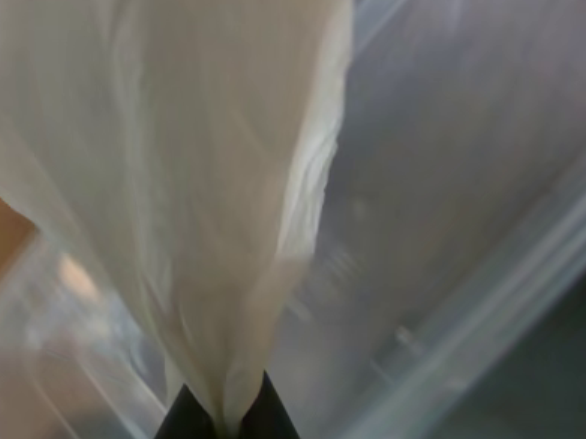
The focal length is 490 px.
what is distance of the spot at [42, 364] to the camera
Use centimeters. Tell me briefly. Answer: Roughly 27.5 cm.
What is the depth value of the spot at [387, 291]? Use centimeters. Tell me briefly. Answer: I'd estimate 23.8 cm.
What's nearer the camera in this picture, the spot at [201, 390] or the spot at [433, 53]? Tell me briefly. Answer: The spot at [201, 390], by the look of it.
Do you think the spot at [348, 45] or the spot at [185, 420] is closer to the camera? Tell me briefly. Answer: The spot at [185, 420], it seems.
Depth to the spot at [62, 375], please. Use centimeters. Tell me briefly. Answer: That's 27.1 cm.
